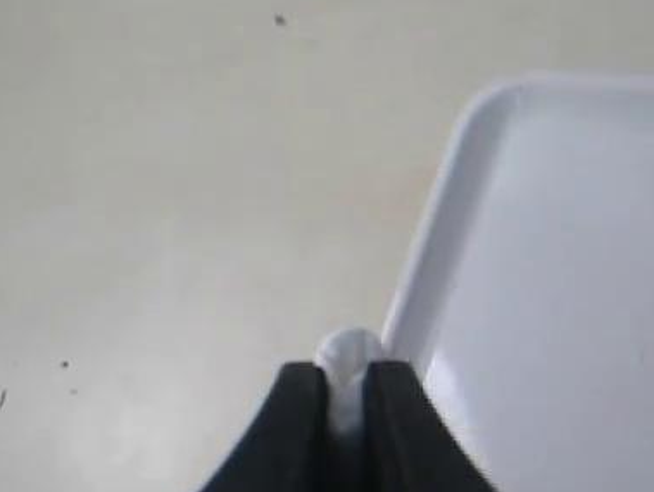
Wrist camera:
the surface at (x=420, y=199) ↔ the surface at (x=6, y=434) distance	24.2 cm
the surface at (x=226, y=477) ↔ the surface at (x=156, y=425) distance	31.2 cm
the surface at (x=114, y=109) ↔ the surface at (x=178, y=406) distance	19.5 cm
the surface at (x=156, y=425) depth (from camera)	38.7 cm
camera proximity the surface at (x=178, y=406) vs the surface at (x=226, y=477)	the surface at (x=226, y=477)
